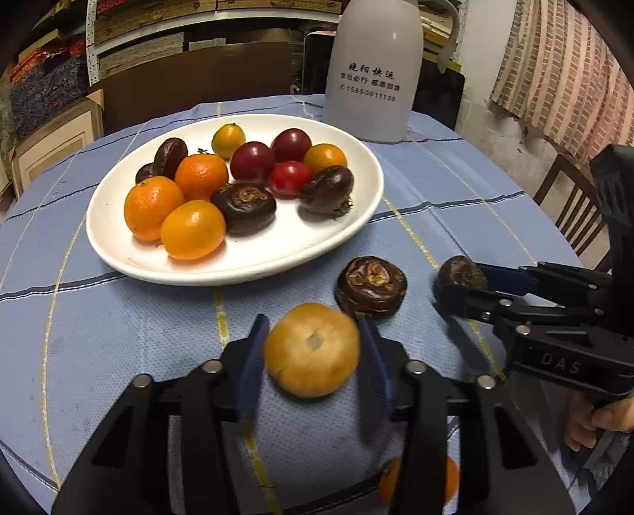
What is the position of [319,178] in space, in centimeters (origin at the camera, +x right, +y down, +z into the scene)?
(0.4, -5.6, 15.8)

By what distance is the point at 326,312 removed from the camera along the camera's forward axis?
10.7cm

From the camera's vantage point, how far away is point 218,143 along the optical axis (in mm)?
210

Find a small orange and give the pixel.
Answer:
[451, 481]

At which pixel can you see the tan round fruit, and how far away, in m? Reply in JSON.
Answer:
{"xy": [312, 350], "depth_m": 0.094}

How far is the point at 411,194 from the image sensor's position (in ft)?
0.764

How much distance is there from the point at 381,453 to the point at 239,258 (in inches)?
5.49

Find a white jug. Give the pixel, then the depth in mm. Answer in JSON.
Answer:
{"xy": [375, 75], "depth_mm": 244}

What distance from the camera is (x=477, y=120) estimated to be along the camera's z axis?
1.045 metres

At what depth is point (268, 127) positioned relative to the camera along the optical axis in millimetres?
263

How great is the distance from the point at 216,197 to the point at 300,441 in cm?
15.3

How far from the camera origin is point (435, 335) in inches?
5.29

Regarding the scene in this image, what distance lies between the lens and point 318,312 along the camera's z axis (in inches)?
4.18

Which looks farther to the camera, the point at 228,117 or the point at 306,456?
the point at 228,117

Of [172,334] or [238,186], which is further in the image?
[238,186]

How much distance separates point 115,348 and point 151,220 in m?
0.084

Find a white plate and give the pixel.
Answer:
[277,253]

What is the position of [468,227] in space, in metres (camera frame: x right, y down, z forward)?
(0.160, -0.035, 0.212)

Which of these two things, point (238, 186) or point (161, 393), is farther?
point (238, 186)

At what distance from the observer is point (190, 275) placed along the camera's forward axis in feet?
0.330

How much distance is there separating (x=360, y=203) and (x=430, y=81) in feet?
4.511
